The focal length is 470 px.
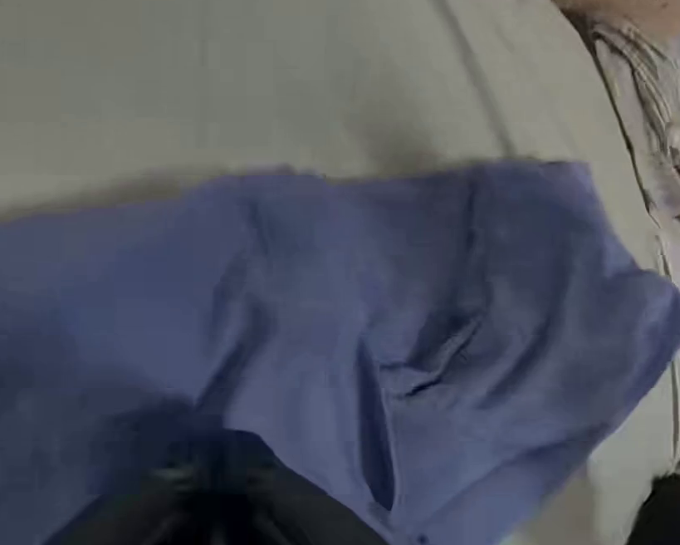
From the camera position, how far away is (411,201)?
0.710 ft

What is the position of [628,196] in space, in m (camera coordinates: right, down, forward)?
(0.316, -0.072, 0.455)

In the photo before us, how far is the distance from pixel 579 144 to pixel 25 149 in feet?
1.462

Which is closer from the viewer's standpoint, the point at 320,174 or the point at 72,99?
the point at 72,99

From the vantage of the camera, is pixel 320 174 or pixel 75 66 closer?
pixel 75 66

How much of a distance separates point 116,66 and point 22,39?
4.3cm

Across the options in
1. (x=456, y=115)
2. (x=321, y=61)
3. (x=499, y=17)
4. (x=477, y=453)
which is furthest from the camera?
(x=499, y=17)

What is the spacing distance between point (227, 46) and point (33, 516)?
0.686 ft

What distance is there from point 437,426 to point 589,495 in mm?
171

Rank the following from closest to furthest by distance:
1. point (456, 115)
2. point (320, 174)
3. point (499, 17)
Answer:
point (320, 174) → point (456, 115) → point (499, 17)

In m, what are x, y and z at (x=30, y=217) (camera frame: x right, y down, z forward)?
(-0.098, -0.017, 0.127)

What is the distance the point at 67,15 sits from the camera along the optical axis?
0.530 feet

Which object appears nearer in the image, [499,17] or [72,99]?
[72,99]

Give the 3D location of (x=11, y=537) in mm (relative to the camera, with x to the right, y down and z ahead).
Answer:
(-79, 72, 89)

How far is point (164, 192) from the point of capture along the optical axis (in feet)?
0.526

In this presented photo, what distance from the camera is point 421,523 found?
0.157 meters

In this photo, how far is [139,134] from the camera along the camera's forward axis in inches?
6.40

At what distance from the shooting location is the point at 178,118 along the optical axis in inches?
6.90

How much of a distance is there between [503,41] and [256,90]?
0.313 meters

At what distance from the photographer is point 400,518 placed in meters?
0.152

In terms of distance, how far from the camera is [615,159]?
0.474 metres

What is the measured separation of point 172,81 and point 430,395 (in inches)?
6.41

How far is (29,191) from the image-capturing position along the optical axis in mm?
131
